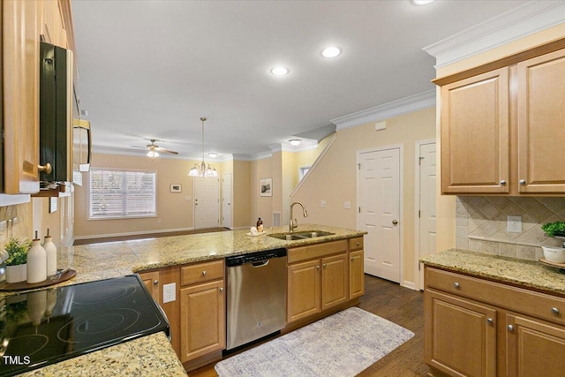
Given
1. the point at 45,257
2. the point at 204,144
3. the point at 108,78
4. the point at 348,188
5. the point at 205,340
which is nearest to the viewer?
the point at 45,257

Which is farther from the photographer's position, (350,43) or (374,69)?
(374,69)

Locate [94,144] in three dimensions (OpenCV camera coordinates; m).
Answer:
(-4.97, -1.17, 7.00)

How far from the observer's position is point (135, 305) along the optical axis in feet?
3.71

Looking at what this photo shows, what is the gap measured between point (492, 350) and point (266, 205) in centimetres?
706

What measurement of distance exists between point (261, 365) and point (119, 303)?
56.9 inches

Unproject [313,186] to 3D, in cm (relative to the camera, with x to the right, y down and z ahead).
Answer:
(63, -4, 534)

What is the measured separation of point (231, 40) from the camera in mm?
2266

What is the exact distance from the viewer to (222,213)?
972cm

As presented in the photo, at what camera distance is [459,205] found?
230 cm

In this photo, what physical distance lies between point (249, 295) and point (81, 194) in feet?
23.6

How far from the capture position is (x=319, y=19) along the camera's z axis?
2.00 meters

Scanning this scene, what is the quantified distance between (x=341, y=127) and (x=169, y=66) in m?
2.98

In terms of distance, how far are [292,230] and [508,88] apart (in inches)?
92.7

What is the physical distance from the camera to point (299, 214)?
5809 millimetres

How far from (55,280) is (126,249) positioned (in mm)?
845

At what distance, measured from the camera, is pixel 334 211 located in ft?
16.0

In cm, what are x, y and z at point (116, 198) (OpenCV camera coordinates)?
(-488, 28, 775)

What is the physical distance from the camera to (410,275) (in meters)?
3.76

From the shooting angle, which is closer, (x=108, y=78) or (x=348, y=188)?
(x=108, y=78)

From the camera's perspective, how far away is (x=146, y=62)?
2.65 metres

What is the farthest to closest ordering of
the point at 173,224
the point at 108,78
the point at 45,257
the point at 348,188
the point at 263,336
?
the point at 173,224
the point at 348,188
the point at 108,78
the point at 263,336
the point at 45,257
